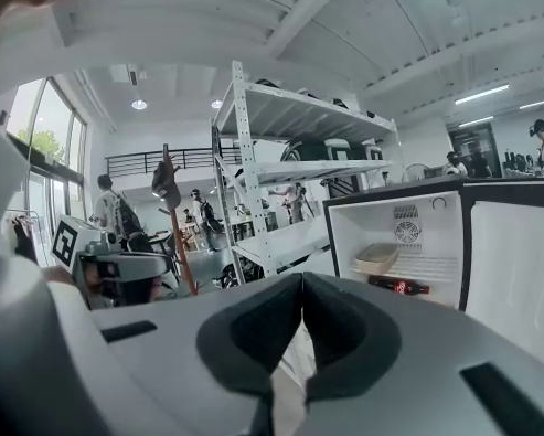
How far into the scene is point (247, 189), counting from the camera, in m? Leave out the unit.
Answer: 0.690
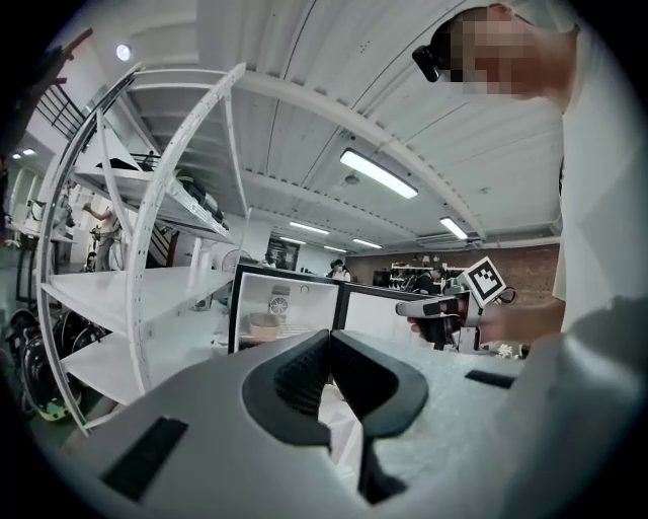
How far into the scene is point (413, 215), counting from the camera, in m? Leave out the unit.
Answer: 3.201
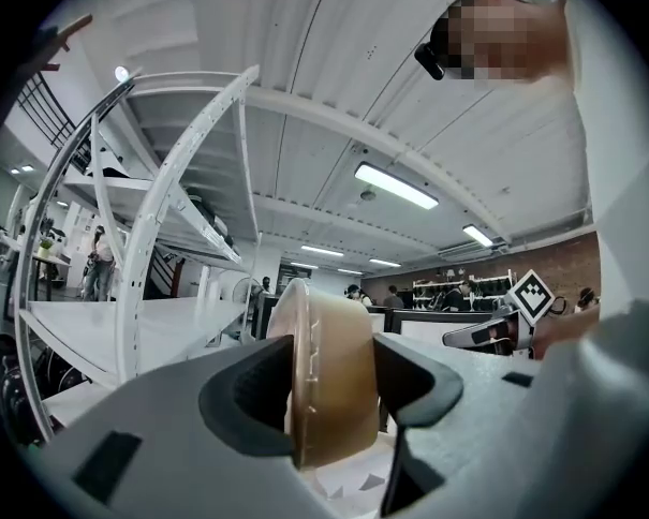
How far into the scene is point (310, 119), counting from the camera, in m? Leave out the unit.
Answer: 1.152
